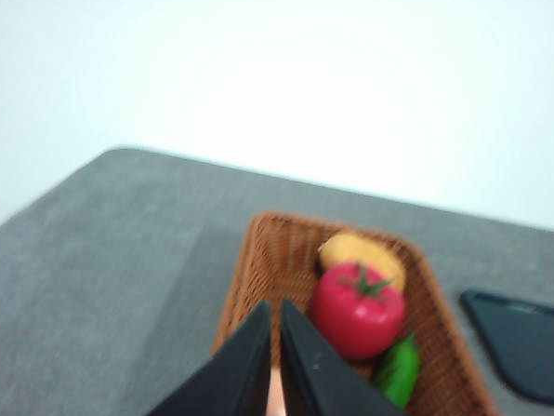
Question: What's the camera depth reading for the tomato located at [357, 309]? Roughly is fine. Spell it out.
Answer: fourteen inches

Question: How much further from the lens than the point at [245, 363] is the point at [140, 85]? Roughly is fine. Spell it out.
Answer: twenty-five inches

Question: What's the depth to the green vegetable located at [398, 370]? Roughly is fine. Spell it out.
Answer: thirteen inches

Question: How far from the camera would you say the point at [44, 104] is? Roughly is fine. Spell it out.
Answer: twenty-nine inches

